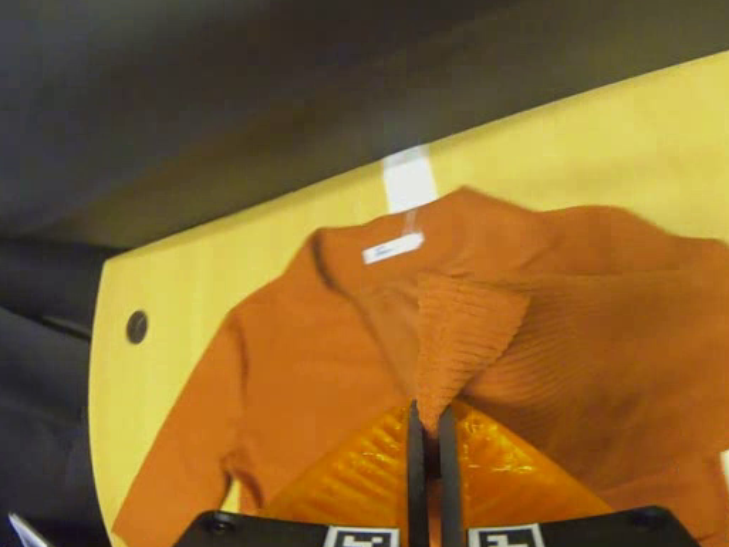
Input: I wonder if the point at 188,162 is further away from the camera than the point at 611,399. True or false?
Output: True.
Input: Depth estimate for the point at 540,138, please.
Output: 404 mm.
Input: Compare the depth of the point at 652,155 and the point at 229,328. Which is farther?
Output: The point at 229,328.
Input: What's the depth of the point at 333,66 in this frame?
Output: 299 mm.
